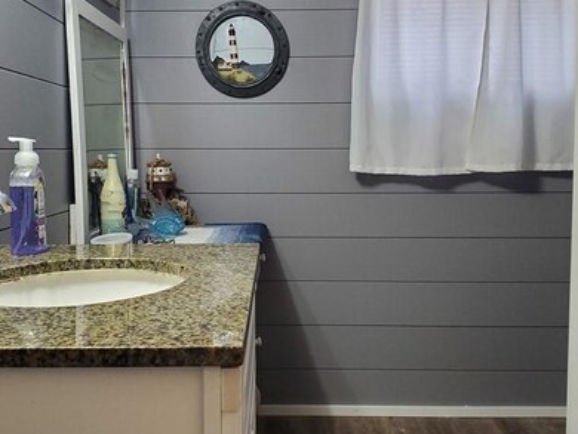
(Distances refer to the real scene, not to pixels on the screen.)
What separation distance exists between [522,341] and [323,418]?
3.07 ft

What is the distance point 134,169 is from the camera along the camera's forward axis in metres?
2.35

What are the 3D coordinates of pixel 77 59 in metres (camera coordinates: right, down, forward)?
(-0.67, -0.50, 1.77)

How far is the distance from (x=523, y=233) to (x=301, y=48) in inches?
49.5

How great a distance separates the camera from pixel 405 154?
2404mm

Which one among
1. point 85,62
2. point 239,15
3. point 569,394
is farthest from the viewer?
point 239,15

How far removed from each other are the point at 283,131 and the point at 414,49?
2.12 feet

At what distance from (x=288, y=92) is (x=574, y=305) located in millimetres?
1672

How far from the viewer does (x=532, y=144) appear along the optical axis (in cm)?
240

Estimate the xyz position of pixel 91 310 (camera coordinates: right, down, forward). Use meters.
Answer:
(-0.30, 0.14, 0.85)

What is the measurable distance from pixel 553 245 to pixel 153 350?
2.22 meters

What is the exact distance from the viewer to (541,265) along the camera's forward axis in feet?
8.18

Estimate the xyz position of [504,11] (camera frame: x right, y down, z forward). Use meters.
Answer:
(0.89, -0.85, 2.30)

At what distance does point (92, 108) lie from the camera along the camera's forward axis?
6.26ft

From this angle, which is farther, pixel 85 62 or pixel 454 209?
pixel 454 209

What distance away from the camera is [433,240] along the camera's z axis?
8.18 ft

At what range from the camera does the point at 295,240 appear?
248cm

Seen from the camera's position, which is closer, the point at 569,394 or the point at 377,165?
the point at 569,394

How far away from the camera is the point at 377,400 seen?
256 cm

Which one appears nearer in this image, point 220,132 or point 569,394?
point 569,394

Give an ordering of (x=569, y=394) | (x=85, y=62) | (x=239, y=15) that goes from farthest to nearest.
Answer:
(x=239, y=15), (x=85, y=62), (x=569, y=394)

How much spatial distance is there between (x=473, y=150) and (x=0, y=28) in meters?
1.82

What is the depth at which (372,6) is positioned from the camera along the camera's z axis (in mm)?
2321
